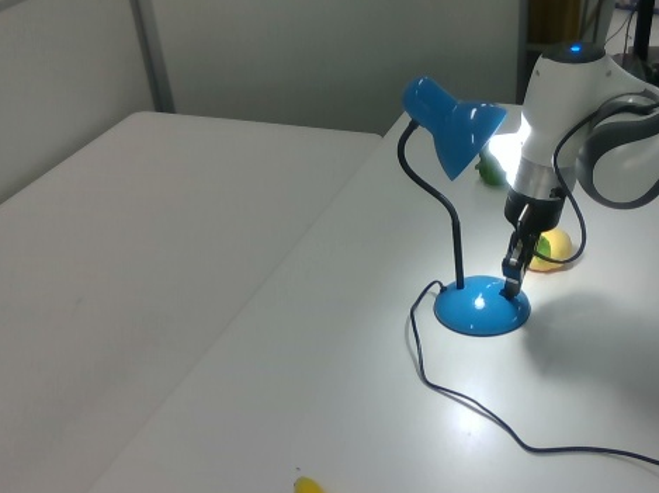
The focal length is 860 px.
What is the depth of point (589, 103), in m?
0.982
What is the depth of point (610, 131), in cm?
91.4
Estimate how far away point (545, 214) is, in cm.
108.3
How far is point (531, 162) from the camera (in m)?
1.033
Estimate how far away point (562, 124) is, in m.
0.991
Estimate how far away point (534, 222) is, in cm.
109.0
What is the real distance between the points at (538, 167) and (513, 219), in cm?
9.1
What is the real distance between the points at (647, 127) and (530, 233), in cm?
24.3
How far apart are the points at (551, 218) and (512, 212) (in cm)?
5.0
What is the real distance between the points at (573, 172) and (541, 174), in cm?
4.2
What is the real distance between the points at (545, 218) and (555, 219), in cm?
2.0
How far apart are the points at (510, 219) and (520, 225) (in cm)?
1.6
